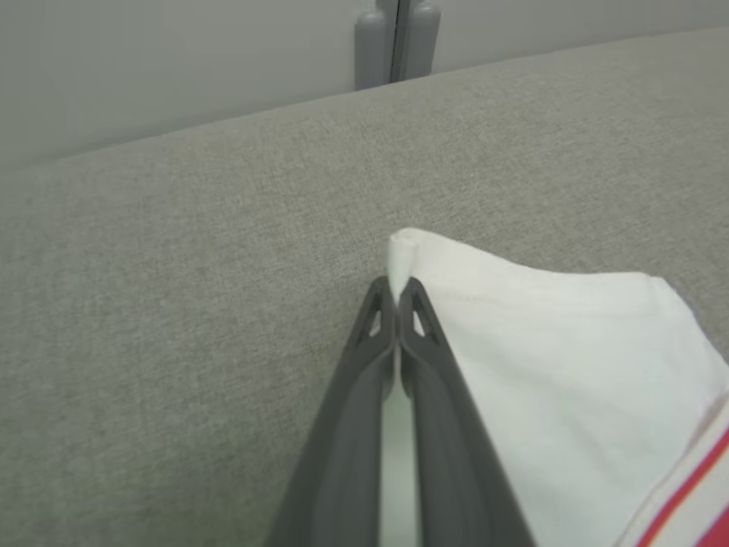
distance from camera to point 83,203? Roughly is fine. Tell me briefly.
0.18 metres, roughly.
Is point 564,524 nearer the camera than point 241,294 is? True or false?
True
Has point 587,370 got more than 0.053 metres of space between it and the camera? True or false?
True
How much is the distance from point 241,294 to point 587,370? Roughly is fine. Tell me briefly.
Approximately 0.13 metres.
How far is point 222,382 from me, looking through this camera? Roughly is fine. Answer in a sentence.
That's 0.14 metres.
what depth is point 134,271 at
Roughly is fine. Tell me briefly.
Roughly 0.16 metres from the viewpoint.
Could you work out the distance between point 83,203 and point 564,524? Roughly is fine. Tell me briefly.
approx 0.23 metres
